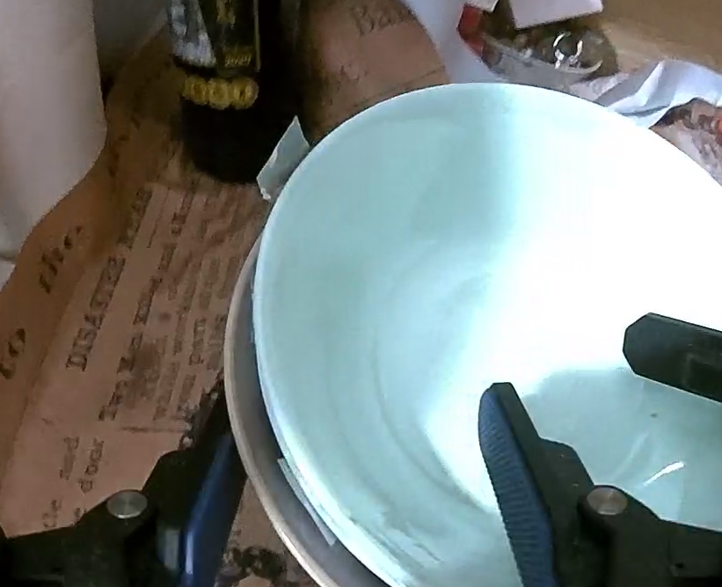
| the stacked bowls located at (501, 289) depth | 16.5 centimetres |
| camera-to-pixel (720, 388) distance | 11.4 centimetres |
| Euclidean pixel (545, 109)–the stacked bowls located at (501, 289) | 5.7 centimetres |
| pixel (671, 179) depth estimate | 14.6 centimetres |
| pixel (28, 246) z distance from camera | 19.1 centimetres |
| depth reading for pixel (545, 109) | 14.9 centimetres |
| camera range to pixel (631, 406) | 14.9 centimetres |
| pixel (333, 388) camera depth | 12.1 centimetres |
